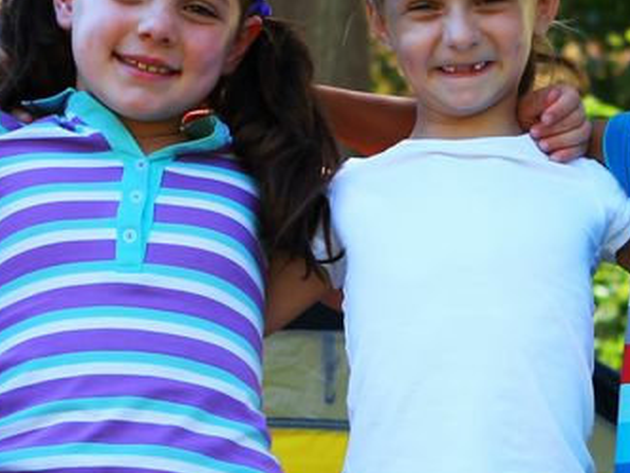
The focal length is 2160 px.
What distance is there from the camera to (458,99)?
2491 mm

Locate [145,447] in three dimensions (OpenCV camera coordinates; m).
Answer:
(-0.18, 0.22, 2.31)

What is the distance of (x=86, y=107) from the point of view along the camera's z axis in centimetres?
253

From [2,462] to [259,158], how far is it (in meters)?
0.48

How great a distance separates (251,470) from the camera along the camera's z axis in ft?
7.72

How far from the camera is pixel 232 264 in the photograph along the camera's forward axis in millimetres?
2446

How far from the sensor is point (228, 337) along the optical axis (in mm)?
2401

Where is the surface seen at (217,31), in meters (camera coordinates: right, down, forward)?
(-0.11, -0.24, 2.54)

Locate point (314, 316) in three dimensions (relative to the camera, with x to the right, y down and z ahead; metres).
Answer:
(0.00, 0.12, 3.25)

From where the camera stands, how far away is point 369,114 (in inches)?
110

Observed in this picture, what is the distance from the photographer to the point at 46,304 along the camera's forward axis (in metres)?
2.39

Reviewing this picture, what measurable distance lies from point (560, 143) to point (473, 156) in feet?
0.35

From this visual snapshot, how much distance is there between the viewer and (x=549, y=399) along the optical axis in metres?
2.34

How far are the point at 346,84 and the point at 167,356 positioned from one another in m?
3.02

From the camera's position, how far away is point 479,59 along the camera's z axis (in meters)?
2.49

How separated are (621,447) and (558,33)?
12.4ft
